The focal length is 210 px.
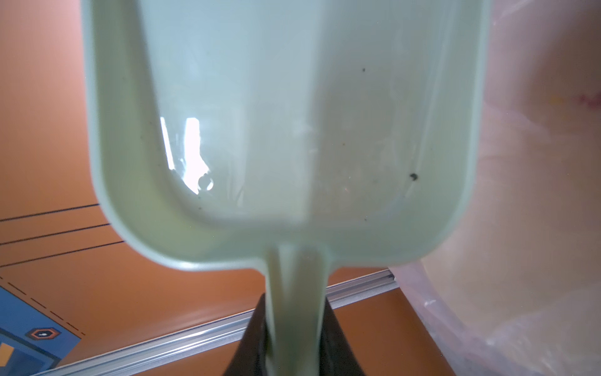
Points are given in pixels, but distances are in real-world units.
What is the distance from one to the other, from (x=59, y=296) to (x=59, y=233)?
145mm

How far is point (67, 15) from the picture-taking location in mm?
191

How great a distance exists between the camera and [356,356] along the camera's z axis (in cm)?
52.1

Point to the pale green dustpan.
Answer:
[282,130]

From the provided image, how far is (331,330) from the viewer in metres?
0.074

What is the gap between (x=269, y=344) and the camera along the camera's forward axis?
7.2 centimetres

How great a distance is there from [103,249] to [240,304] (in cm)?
33.6

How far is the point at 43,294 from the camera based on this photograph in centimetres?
34.8

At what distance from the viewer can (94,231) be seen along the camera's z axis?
314 millimetres

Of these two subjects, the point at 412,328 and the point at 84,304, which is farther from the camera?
the point at 412,328

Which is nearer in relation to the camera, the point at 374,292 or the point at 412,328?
the point at 412,328

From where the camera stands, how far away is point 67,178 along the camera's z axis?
0.265 meters

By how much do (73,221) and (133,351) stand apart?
0.395m

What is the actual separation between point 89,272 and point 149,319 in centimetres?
19.0

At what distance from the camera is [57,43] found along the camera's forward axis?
0.199 meters

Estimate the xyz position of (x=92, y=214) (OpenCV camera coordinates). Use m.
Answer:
(-0.287, 0.040, 0.300)

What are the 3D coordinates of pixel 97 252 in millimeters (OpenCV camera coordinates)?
(-312, 102, 335)

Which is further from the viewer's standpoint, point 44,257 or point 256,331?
point 44,257
